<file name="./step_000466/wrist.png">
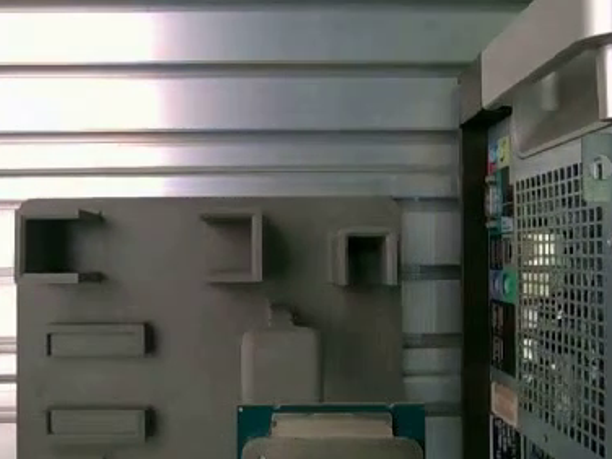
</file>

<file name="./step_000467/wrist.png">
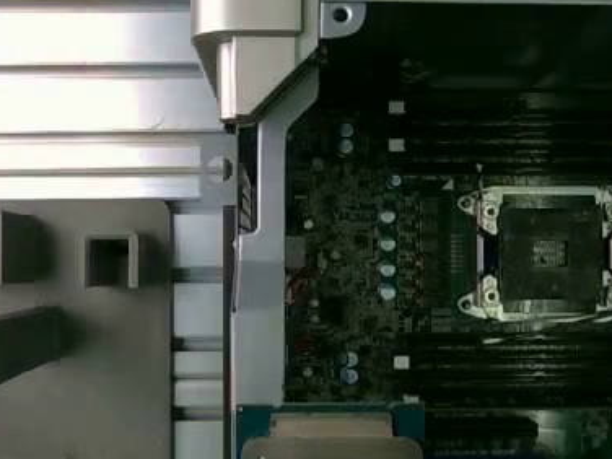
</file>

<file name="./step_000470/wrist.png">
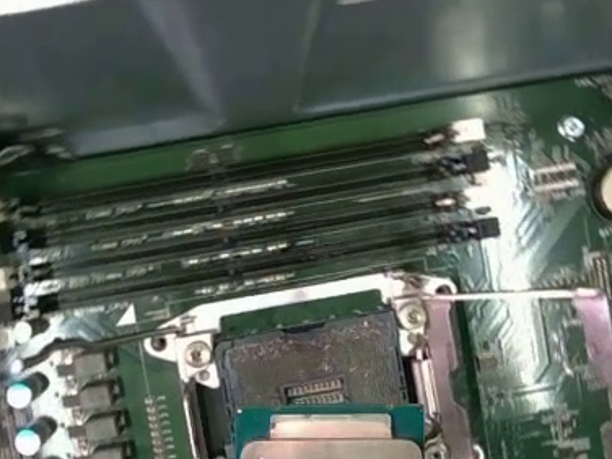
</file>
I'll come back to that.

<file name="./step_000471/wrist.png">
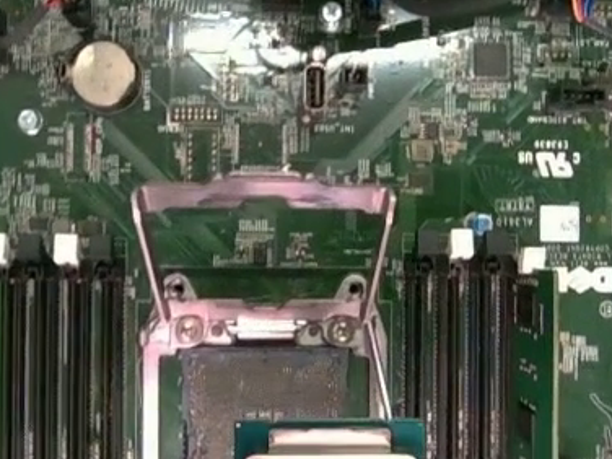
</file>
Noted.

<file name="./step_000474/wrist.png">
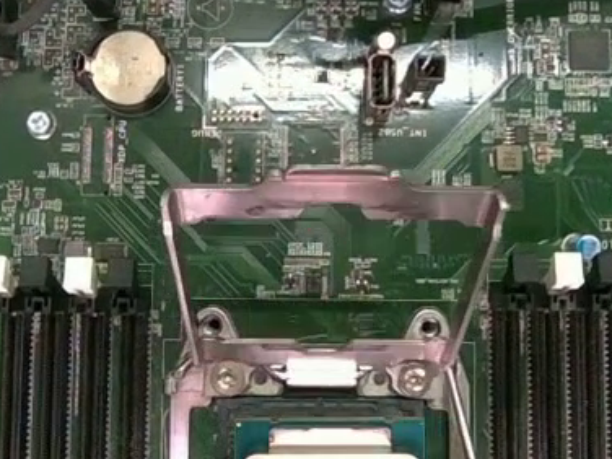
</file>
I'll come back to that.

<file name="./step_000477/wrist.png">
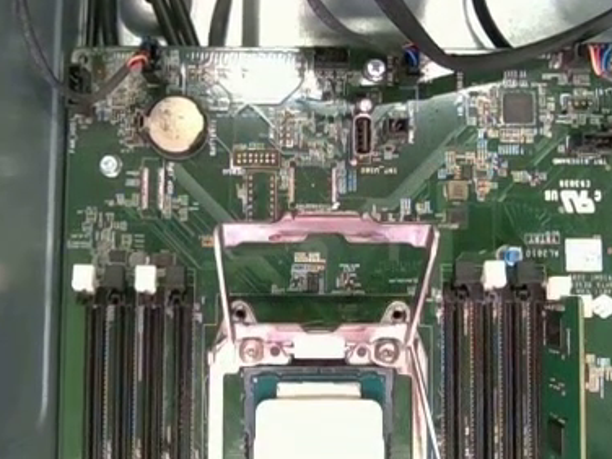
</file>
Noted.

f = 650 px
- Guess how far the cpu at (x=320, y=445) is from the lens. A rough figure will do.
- I'd estimate 22cm.
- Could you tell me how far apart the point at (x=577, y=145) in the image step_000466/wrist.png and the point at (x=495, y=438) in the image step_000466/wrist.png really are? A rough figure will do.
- I get 18cm.
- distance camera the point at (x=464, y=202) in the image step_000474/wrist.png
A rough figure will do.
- About 11cm from the camera.
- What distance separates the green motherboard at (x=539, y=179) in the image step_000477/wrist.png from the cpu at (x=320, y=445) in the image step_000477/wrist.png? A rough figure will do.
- Roughly 12cm.
